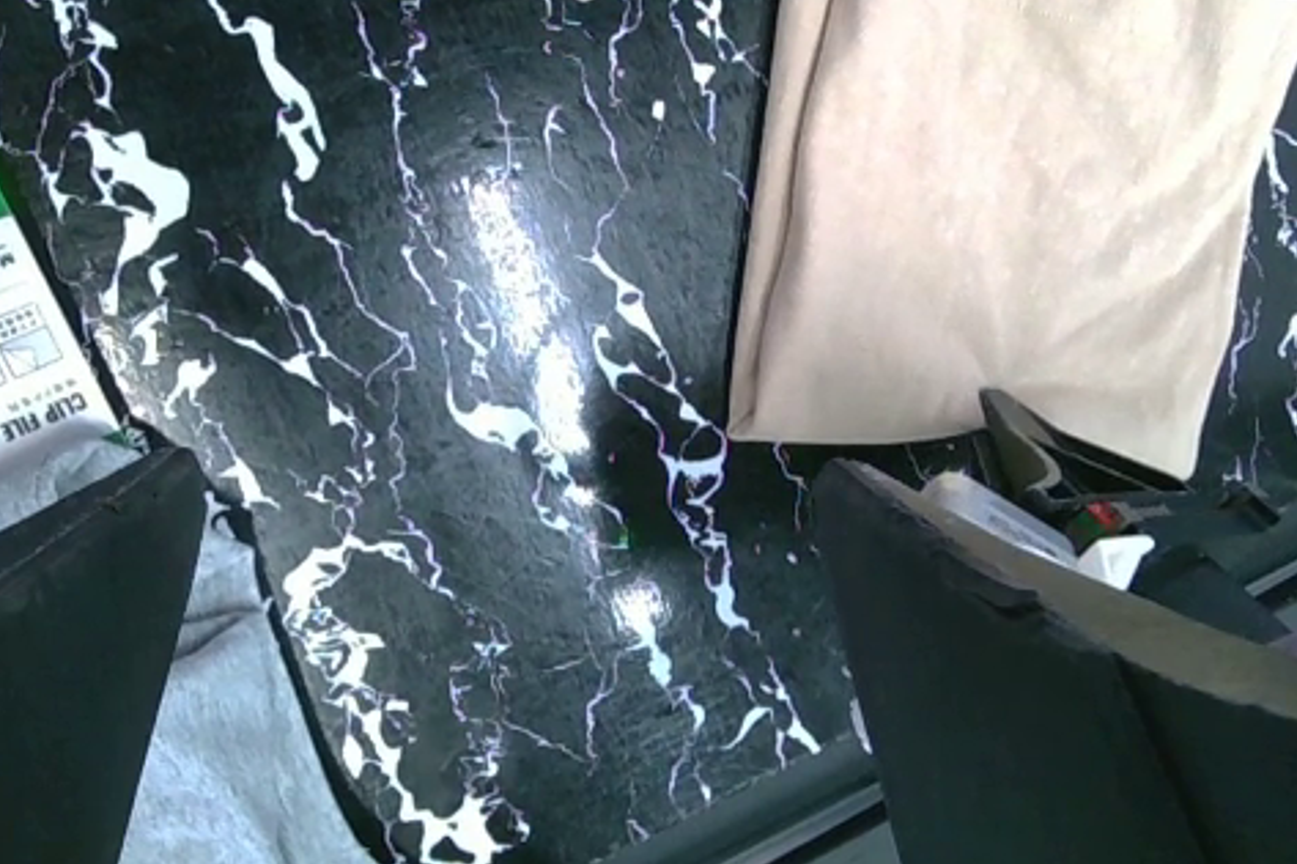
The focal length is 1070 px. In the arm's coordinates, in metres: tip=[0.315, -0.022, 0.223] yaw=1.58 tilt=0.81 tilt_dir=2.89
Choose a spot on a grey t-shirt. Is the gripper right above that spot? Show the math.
Grey t-shirt: at (165, 835)
Going straight down, the gripper lands at: (348, 346)
Gap right in the picture ≈ -0.058 m
Gap up in the picture ≈ -0.138 m
Picture right, in the arm's axes = (cos(yaw), sin(yaw)) = (cos(1.58), sin(1.58)) = (-0.009, 1.000)
Picture up, in the arm's axes = (-sin(yaw), cos(yaw)) = (-1.000, -0.009)
Move = gap right × picture right + gap up × picture up = -0.058 × (-0.009, 1.000) + (-0.138) × (-1.000, -0.009) = (0.139, -0.057) m
Goal = tip + move = (0.315, -0.022) + (0.139, -0.057) = (0.454, -0.079) m
Distance to move = √(0.139² + (-0.057)²) = 0.150 m
Lined up (within 0.02 m)? 0.150 ≥ 0.02, so no
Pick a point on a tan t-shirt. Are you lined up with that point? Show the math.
Tan t-shirt: at (1013, 146)
Going straight down, the gripper lands at: (348, 346)
Gap right in the picture ≈ 0.246 m
Gap up in the picture ≈ 0.073 m
Picture right, in the arm's axes = (cos(yaw), sin(yaw)) = (cos(1.58), sin(1.58)) = (-0.009, 1.000)
Picture up, in the arm's axes = (-sin(yaw), cos(yaw)) = (-1.000, -0.009)
Move = gap right × picture right + gap up × picture up = 0.246 × (-0.009, 1.000) + 0.073 × (-1.000, -0.009) = (-0.075, 0.245) m
Goal = tip + move = (0.315, -0.022) + (-0.075, 0.245) = (0.240, 0.223) m
Distance to move = √((-0.075)² + 0.245²) = 0.256 m
Lined up (within 0.02 m)? 0.256 ≥ 0.02, so no
